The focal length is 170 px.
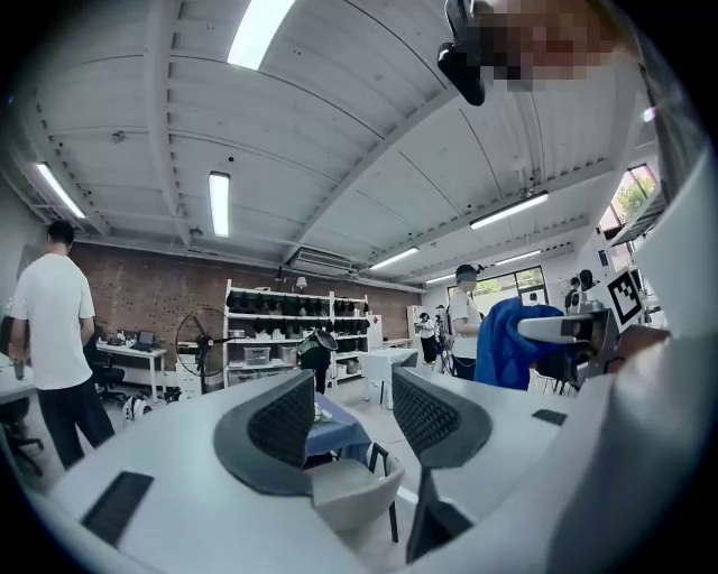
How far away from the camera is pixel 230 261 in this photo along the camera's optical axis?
2.929 metres

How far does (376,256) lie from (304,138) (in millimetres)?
2972

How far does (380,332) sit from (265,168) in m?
4.038

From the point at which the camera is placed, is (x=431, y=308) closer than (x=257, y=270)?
No

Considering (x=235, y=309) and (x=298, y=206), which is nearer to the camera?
(x=298, y=206)

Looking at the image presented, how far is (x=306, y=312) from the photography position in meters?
3.224

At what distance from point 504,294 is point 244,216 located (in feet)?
23.774

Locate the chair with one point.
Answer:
(352,491)

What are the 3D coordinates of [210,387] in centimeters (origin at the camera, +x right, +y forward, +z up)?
(-229.6, 196.9, -160.4)

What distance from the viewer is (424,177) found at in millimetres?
1759

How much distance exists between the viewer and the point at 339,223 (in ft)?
8.821

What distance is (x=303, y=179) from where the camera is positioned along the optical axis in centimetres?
175.2

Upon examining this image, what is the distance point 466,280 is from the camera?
1.475 meters

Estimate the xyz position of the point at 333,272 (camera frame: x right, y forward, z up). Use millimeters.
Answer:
(-509, 4153, 355)

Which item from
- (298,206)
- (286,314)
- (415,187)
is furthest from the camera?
(286,314)

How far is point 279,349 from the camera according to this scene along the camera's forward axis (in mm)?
2907

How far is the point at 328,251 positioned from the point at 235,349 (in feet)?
8.537

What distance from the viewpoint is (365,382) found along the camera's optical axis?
3290mm
